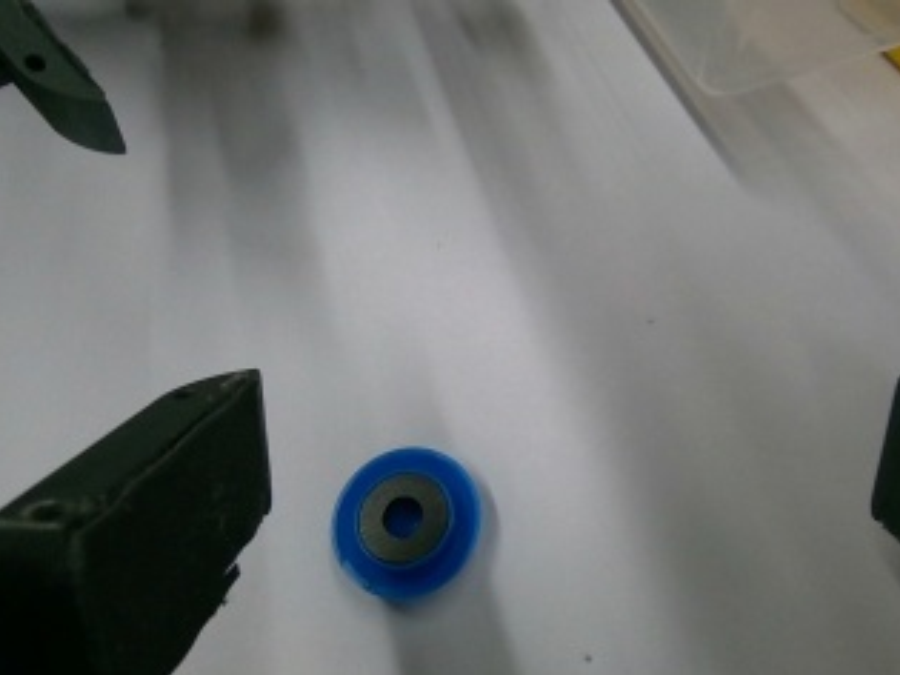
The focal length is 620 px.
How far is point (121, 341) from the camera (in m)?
0.157
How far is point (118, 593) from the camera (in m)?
0.056
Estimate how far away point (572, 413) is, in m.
0.136
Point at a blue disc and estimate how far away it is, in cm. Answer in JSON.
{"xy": [404, 521], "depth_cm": 12.0}
